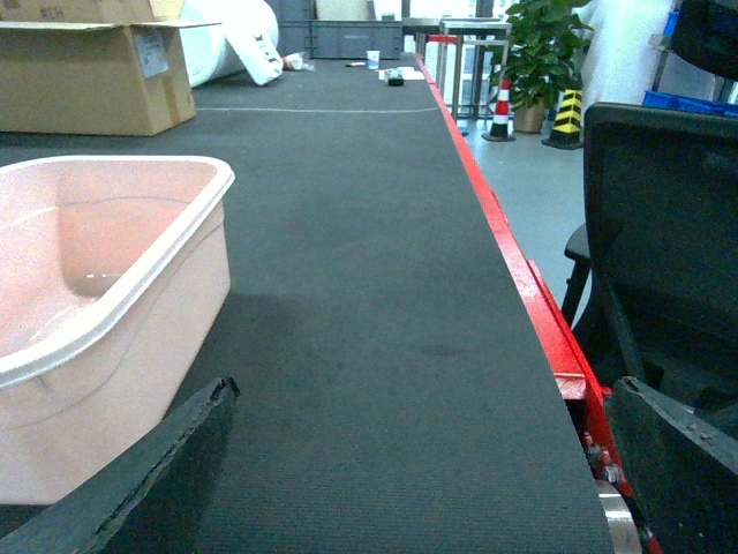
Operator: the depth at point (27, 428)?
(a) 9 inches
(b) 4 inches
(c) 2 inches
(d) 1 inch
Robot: (a) 9 inches
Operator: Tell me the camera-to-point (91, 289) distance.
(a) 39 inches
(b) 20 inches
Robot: (b) 20 inches
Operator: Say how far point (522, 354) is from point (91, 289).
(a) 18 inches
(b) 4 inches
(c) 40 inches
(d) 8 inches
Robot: (a) 18 inches
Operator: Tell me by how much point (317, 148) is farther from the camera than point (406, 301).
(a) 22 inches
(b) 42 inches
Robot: (a) 22 inches
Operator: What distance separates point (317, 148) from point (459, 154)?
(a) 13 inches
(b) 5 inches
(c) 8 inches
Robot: (a) 13 inches
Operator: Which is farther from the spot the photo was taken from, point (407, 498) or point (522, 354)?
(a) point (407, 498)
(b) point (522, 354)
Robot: (b) point (522, 354)
